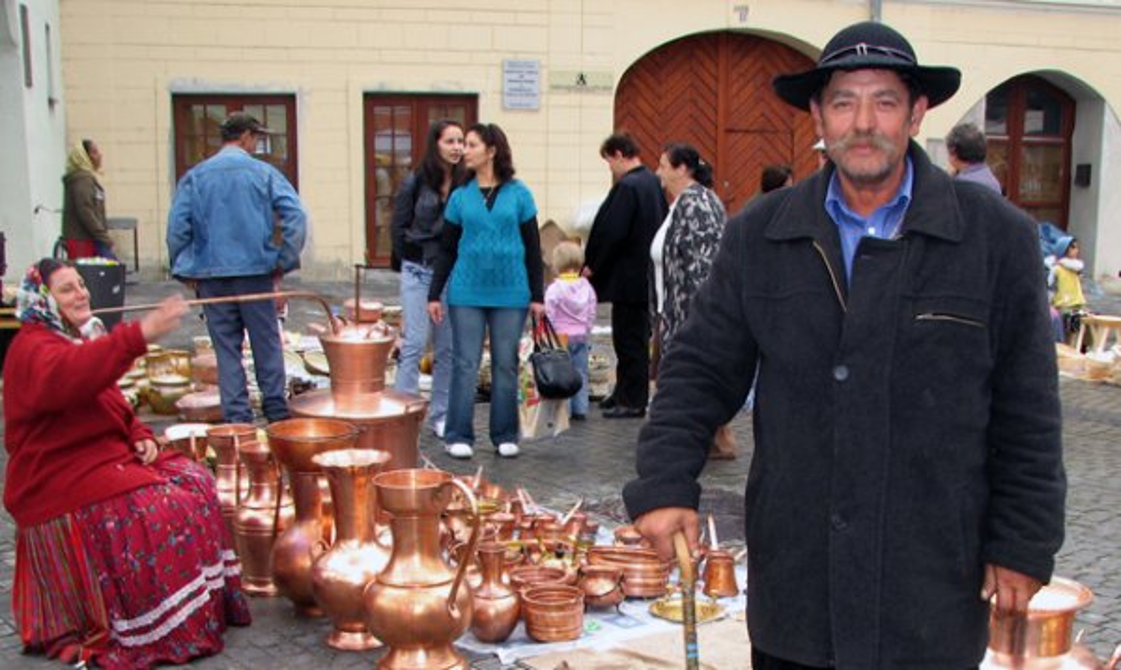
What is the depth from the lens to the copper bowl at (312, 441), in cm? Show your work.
Opposite edges: (268, 438), (356, 438)
Real span parallel to the image plane ≈ 31.5 cm
Apparent span = 356 − 268 = 88 px
Focal length ≈ 1220 px
Depth = focal length × real span / apparent span = 1220 × 31.5 / 88 = 436.7 cm
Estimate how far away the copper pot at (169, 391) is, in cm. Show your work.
Opposite edges: (147, 389), (190, 389)
Real span parallel to the image plane ≈ 29.5 cm
Apparent span = 190 − 147 = 43 px
Depth = focal length × real span / apparent span = 1220 × 29.5 / 43 = 837.0 cm
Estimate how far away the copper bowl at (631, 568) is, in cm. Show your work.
Opposite edges: (588, 563), (666, 564)
Real span parallel to the image plane ≈ 31.0 cm
Apparent span = √((666 − 588)² + (564 − 563)²) = 78 px
Depth = focal length × real span / apparent span = 1220 × 31.0 / 78 = 484.9 cm
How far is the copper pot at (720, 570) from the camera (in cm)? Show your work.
Opposite edges: (720, 548), (720, 598)
Real span parallel to the image plane ≈ 19.8 cm
Apparent span = 598 − 548 = 50 px
Depth = focal length × real span / apparent span = 1220 × 19.8 / 50 = 483.1 cm
